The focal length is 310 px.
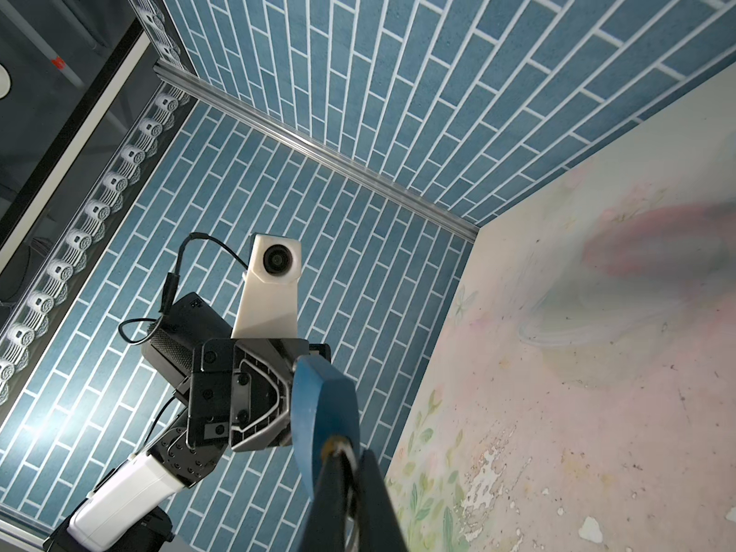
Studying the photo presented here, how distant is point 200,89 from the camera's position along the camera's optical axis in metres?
0.815

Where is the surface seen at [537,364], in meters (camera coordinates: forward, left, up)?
(0.416, -0.217, -0.108)

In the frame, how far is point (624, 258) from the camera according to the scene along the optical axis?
1.208 feet

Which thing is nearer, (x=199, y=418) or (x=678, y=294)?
(x=199, y=418)

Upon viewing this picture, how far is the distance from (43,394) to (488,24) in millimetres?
1077

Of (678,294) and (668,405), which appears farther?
(678,294)

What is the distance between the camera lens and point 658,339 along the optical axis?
292 mm

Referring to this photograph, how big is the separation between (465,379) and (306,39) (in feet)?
2.081

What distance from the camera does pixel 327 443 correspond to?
85 mm

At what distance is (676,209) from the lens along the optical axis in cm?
33.8

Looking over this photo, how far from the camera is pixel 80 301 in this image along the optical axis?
69.2cm

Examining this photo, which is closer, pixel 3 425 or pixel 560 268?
pixel 560 268

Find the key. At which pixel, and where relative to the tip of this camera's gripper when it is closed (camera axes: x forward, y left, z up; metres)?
(338, 445), offset (-0.008, 0.001, 0.011)

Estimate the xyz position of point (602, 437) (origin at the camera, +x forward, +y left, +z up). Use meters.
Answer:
(0.294, -0.213, -0.139)

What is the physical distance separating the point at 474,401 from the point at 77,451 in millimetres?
858

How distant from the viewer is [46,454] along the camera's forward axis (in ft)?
2.070

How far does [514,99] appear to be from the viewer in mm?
506

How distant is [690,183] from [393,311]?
0.572 meters
